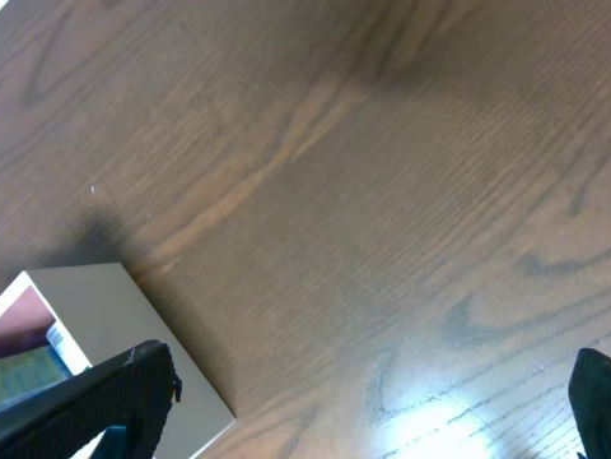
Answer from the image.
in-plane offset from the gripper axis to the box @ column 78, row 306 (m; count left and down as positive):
0.229, 0.120
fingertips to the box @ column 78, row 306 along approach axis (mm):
195
